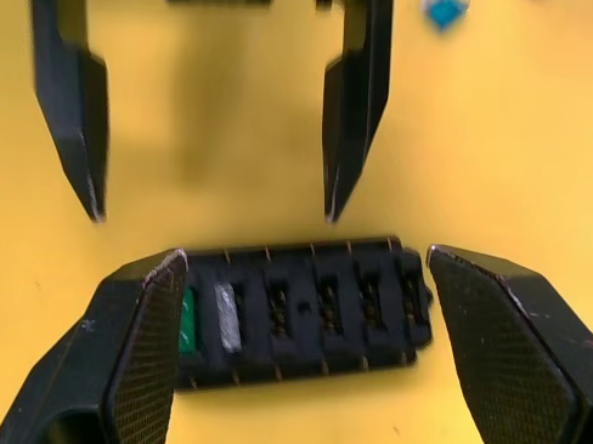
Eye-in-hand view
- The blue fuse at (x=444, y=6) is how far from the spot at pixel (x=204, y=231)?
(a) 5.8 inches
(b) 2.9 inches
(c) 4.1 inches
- (a) 5.8 inches
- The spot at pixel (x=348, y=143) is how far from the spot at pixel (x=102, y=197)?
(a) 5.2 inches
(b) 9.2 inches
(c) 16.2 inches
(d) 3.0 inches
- (d) 3.0 inches
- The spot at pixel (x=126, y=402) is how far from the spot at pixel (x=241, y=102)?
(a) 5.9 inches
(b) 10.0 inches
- (a) 5.9 inches
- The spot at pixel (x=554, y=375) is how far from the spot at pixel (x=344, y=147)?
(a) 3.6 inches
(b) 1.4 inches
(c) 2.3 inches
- (a) 3.6 inches
